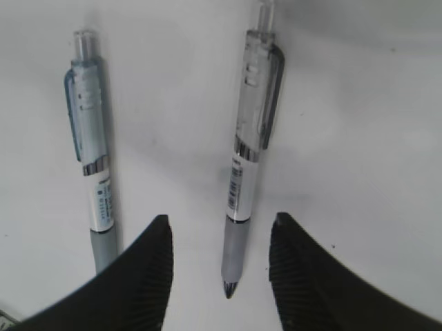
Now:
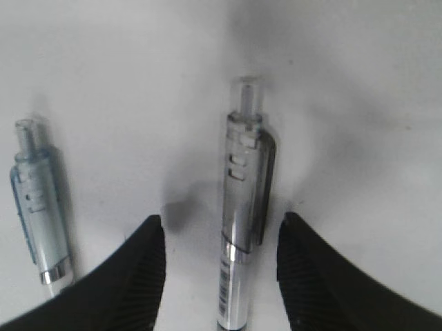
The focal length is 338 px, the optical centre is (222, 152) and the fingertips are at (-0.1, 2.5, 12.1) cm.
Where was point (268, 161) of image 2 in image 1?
[278, 72]
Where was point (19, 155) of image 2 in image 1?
[75, 60]
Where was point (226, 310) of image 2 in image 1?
[234, 202]
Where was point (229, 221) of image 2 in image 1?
[242, 123]
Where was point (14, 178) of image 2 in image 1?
[69, 80]
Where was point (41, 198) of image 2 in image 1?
[90, 99]
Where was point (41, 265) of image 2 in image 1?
[84, 159]
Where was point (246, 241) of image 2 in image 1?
[255, 141]
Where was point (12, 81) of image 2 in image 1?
out of view
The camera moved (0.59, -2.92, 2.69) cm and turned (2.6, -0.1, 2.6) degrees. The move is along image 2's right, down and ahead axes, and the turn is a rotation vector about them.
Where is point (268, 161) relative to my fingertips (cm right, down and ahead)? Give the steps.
Match in image 1: (278, 72)
Lens distortion: small
Corrected for the turn = (278, 72) rotated by (-2.6, 0.1, -2.6) degrees = (275, 86)
Parallax in y = 86 − 161 = -75 px
Pixels from centre = 86 − 152 = -66 px
Depth = (focal length × move down − pixels from centre × move ahead) ÷ parallax = (338 × (-2.92) − (-66) × 2.69) ÷ (-75) = (-986.96 − (-177.54)) ÷ (-75) = -809.42 ÷ (-75) = 10.8 cm
Right of the camera = (x − centre x) × depth ÷ focal length = (268 − 222) × 10.8 ÷ 338 = 1.5 cm
Down from the camera = (y − centre y) × depth ÷ focal length = (161 − 152) × 10.8 ÷ 338 = 0.3 cm
From the fingertips = (right, down, depth) − fingertips = (1.5, 0.3, 10.8) − (-0.1, 2.5, 12.1) = (1.6, -2.2, -1.3) cm
Between the fingers? no
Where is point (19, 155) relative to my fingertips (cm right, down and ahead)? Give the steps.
Match in image 1: (75, 60)
Lens distortion: small
Corrected for the turn = (75, 60) rotated by (-2.6, 0.1, -2.6) degrees = (74, 83)
Parallax in y = 83 − 155 = -72 px
Pixels from centre = 83 − 152 = -69 px
Depth = (focal length × move down − pixels from centre × move ahead) ÷ parallax = (338 × (-2.92) − (-69) × 2.69) ÷ (-72) = (-986.96 − (-185.61)) ÷ (-72) = -801.35 ÷ (-72) = 11.1 cm
Right of the camera = (x − centre x) × depth ÷ focal length = (19 − 222) × 11.1 ÷ 338 = -6.7 cm
Down from the camera = (y − centre y) × depth ÷ focal length = (155 − 152) × 11.1 ÷ 338 = 0.1 cm
From the fingertips = (right, down, depth) − fingertips = (-6.7, 0.1, 11.1) − (-0.1, 2.5, 12.1) = (-6.6, -2.4, -1.0) cm
Between the fingers? no
